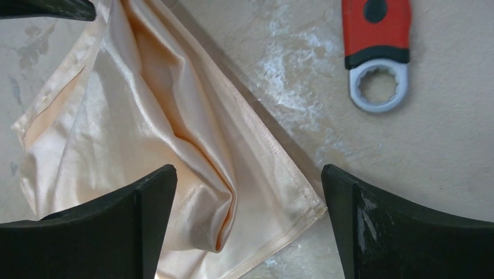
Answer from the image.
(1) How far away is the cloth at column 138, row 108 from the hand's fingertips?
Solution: 87 millimeters.
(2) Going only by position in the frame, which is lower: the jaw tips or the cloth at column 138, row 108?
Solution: The jaw tips.
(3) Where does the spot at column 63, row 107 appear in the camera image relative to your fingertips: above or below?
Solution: Above.
